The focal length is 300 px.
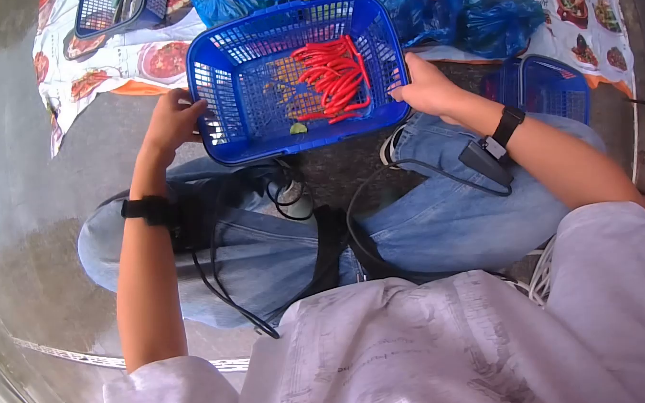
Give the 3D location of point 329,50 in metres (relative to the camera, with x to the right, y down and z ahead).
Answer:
(0.014, -0.304, 0.537)

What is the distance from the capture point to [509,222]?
332mm

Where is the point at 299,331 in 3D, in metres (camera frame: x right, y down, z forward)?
(-0.023, 0.132, 0.277)

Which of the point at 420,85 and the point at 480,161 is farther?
the point at 420,85

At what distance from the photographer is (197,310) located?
1.223 ft

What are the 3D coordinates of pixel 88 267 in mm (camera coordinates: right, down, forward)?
(-323, 88, 302)

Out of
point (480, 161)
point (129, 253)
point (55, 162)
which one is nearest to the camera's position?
point (129, 253)

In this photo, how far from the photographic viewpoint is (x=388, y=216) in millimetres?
456

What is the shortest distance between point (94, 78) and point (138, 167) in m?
0.64

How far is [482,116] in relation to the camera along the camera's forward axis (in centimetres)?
29.7

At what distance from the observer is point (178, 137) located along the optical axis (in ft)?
1.15

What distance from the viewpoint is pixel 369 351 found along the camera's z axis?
0.23m

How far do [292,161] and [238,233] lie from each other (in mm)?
374

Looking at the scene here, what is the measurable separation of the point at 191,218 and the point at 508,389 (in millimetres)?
405

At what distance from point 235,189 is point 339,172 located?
0.30 m

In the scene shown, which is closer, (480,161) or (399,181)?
(480,161)

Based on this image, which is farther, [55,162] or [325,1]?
[55,162]

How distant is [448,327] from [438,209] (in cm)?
18.3

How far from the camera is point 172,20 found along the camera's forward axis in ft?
2.00

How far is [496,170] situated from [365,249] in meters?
0.21

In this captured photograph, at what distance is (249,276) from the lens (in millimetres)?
386

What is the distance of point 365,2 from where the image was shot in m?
0.39

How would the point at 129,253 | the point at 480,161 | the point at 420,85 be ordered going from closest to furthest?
1. the point at 129,253
2. the point at 480,161
3. the point at 420,85
